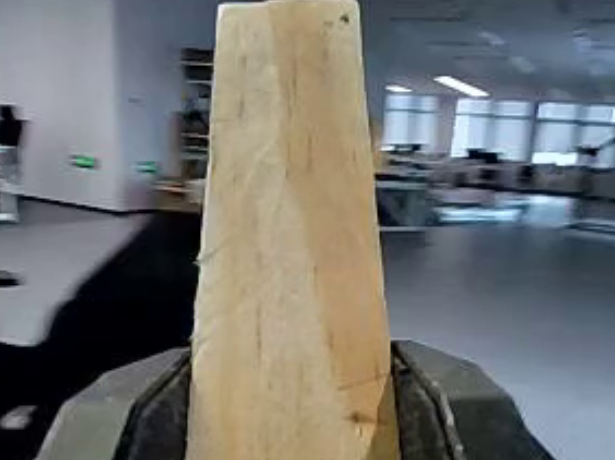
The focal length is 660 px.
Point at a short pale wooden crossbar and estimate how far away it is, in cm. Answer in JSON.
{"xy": [293, 214], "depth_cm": 10.6}
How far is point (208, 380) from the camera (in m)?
0.096
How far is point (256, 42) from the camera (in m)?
0.119
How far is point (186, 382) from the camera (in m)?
0.094
